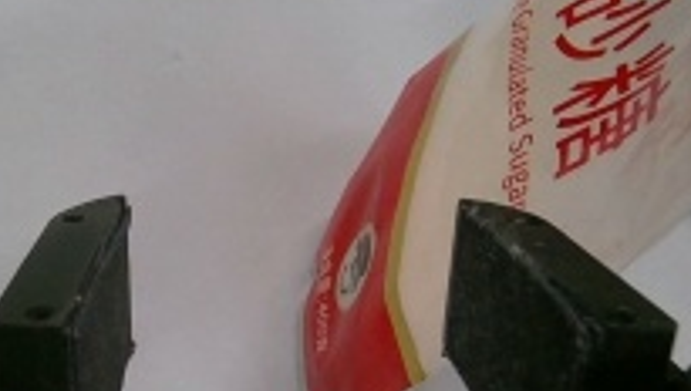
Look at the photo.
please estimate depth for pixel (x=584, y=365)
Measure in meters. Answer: 0.077 m
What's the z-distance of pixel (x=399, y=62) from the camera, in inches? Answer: 11.2 in
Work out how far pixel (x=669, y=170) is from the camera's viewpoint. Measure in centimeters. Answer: 11.9 cm
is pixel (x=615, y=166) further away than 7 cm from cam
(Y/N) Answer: Y
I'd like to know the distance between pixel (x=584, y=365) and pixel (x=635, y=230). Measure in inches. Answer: 1.9 in
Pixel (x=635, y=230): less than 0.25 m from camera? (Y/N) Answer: Y
